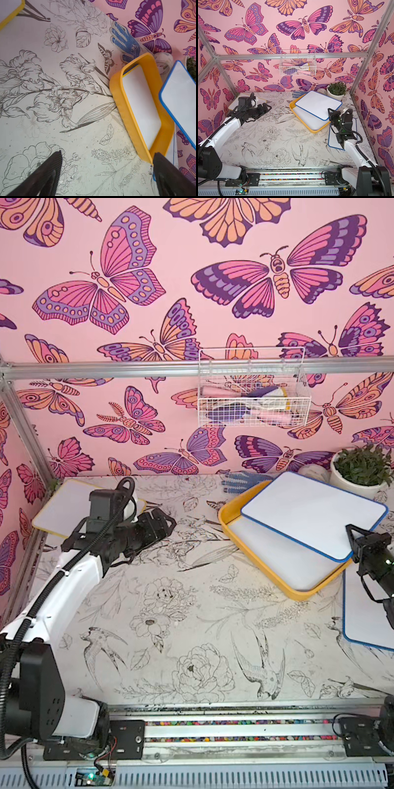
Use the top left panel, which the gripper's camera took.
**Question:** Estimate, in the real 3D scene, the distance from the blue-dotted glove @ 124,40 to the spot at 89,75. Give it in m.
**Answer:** My estimate is 0.223 m.

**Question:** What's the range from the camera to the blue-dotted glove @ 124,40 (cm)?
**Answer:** Its depth is about 42.2 cm.

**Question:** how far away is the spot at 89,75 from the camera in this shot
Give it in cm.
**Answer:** The camera is 32.1 cm from the spot at 89,75.

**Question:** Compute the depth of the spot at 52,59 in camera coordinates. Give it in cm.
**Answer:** The camera is 26.6 cm from the spot at 52,59.

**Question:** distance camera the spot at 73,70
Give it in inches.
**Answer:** Maybe 11.6 in.

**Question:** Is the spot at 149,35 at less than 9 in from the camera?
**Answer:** no

